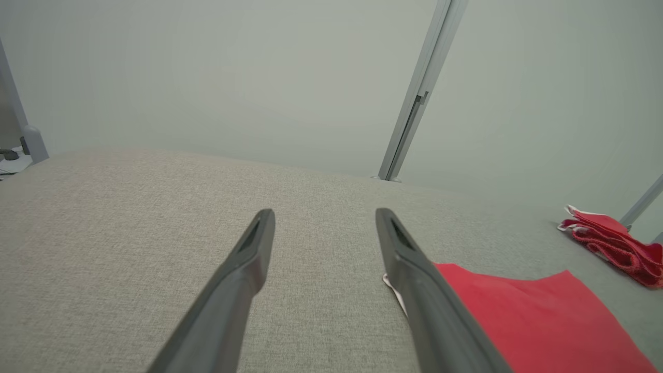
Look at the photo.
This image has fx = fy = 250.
measured depth of the point at 594,276: 33.3 cm.
range to the point at 343,270: 24.9 cm.
the point at 128,72/the point at 457,170 farther from lens: The point at 457,170.
depth reading for the point at 541,160: 81.2 cm.
the point at 300,204 depth from viewpoint: 33.5 cm.
